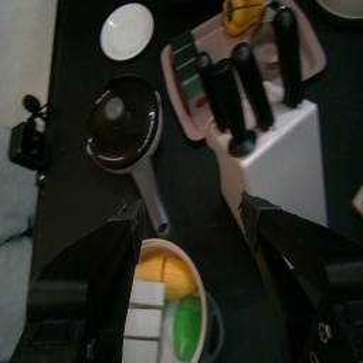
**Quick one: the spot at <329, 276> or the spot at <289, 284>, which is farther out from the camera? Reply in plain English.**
The spot at <289, 284> is further.

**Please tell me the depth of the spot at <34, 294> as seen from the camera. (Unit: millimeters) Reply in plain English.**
Depth: 71 millimeters.

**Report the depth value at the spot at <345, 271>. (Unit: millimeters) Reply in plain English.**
Close to 71 millimeters.

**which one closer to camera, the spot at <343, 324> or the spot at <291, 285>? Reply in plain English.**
Pretty sure it's the spot at <343, 324>.

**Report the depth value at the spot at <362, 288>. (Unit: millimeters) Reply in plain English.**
70 millimeters, roughly.

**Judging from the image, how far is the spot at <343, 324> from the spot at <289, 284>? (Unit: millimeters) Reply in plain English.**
42 millimeters

